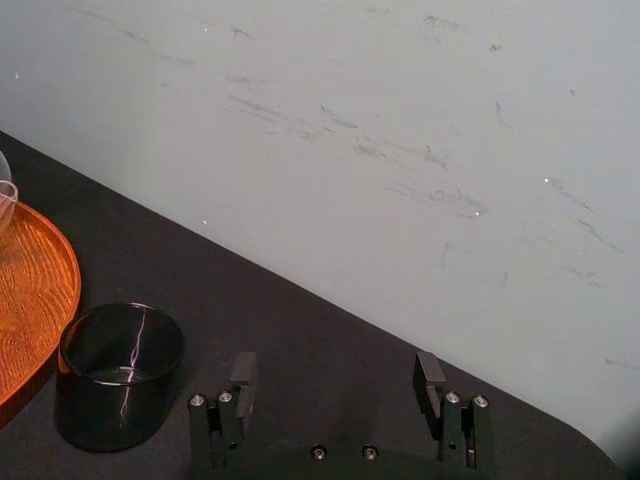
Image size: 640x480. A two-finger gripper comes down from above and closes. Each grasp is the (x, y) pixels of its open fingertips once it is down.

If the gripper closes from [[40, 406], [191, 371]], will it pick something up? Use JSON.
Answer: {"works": true}

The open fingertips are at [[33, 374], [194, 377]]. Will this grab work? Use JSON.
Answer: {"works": true}

